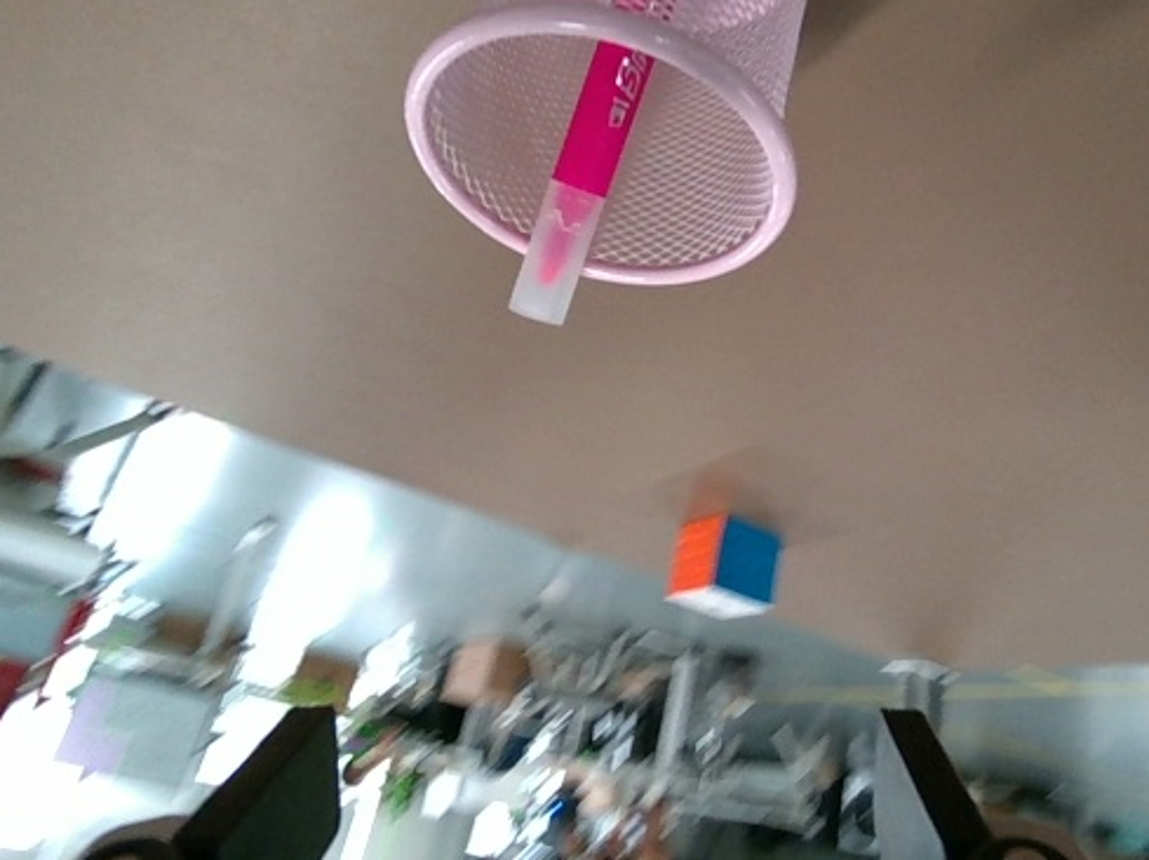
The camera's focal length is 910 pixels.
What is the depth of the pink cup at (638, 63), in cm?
18.4
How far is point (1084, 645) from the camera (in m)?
0.859
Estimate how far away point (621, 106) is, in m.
0.220
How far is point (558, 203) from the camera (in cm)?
22.4
